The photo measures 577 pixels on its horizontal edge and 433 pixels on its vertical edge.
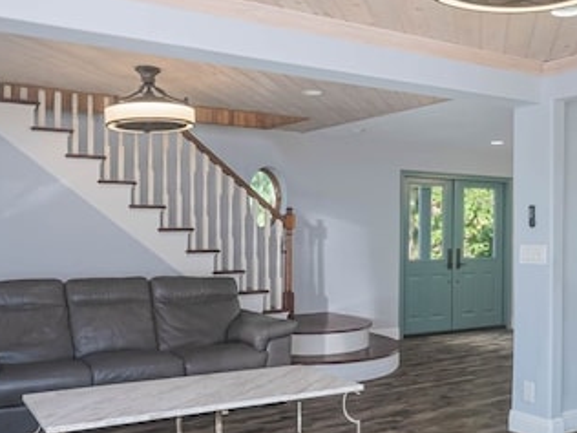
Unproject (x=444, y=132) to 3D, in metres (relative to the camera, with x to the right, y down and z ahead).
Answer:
(1.67, -0.89, 7.20)

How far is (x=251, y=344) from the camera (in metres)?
5.52

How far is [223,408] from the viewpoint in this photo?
11.1ft

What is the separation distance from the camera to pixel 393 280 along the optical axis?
28.0 feet

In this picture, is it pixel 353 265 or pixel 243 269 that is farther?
pixel 353 265

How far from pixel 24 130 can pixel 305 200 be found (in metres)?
3.25

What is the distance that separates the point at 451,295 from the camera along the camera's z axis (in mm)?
9020

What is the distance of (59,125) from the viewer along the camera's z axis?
5872 millimetres

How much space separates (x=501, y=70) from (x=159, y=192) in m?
3.43

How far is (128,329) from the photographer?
18.2 ft

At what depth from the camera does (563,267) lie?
451cm

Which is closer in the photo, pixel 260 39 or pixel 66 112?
pixel 260 39

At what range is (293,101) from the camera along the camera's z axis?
19.2 ft

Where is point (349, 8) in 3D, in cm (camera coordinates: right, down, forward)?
(30, -100, 328)

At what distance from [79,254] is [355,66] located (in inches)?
131

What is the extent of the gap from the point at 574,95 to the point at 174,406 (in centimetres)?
307

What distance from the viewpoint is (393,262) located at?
854cm

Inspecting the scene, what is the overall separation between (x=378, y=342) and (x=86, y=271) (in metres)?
3.00

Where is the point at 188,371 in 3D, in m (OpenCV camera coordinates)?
(-0.71, 1.12, 5.09)

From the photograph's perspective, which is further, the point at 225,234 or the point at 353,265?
the point at 353,265

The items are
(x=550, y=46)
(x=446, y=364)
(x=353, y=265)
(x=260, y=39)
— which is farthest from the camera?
(x=353, y=265)

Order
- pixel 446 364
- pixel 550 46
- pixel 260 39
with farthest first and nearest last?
pixel 446 364 → pixel 550 46 → pixel 260 39

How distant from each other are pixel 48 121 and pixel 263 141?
2.48 m
